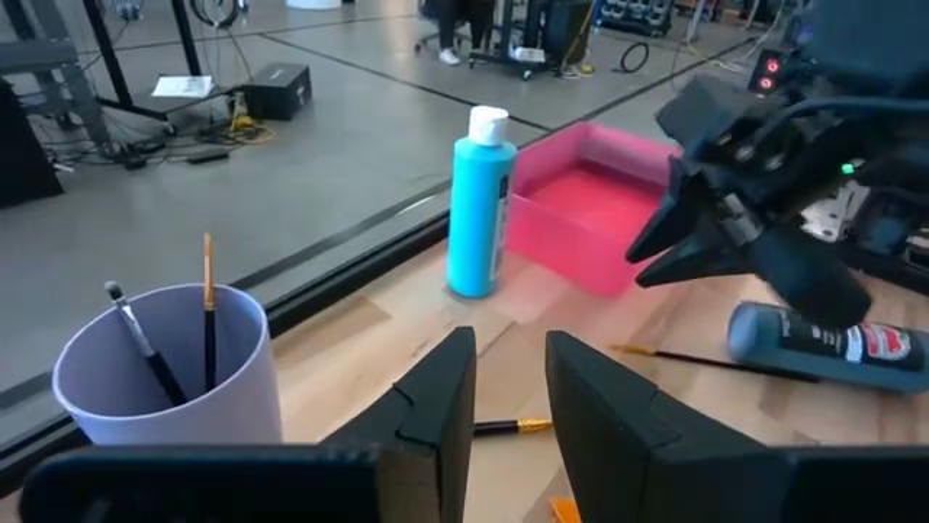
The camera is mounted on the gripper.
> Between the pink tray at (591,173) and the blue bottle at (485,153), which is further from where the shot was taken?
the pink tray
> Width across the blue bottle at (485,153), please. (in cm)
4.4 cm
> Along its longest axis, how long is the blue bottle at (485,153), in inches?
6.5 in
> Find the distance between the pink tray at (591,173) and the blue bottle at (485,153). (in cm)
33.9 cm
